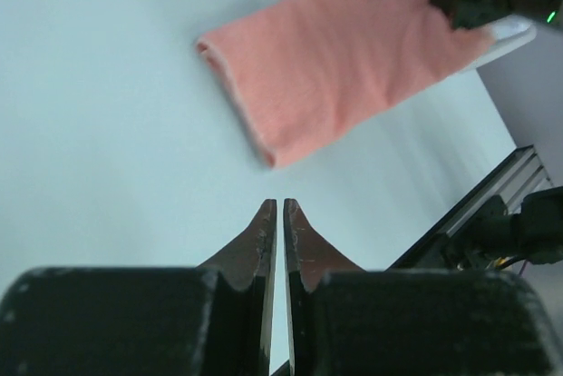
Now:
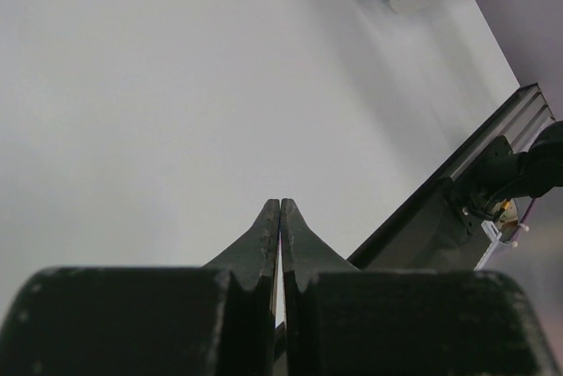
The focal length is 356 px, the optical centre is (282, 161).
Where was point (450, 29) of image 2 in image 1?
[450, 93]
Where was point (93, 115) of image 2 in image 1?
[126, 165]
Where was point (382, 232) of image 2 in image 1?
hidden
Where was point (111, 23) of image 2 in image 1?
[148, 84]
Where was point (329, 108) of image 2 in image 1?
[335, 164]
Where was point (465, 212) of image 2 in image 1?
[460, 268]
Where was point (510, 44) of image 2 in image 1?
[508, 107]
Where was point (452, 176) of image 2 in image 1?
[449, 232]
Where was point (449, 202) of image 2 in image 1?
[444, 258]
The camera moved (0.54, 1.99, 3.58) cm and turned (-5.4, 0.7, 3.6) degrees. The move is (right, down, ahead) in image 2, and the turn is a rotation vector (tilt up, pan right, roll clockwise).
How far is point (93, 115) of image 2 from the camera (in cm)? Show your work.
Match in image 1: (126, 165)
Lens distortion: small
With the camera's turn undone = (126, 165) rotated by (5.4, -0.7, -3.6) degrees = (120, 141)
Disparity in x = 120 - 93 = 27 px
Pixels from centre = 120 - 282 = -162 px
Depth = (focal length * move right - pixels from centre * move ahead) / disparity = (356 * 0.54 - (-162) * 3.58) / 27 = (192.24 - (-579.96)) / 27 = 772.2 / 27 = 28.6 cm
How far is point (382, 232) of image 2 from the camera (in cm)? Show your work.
Match in image 1: hidden, so can't triangulate
Depth by eye ~ 41.9 cm
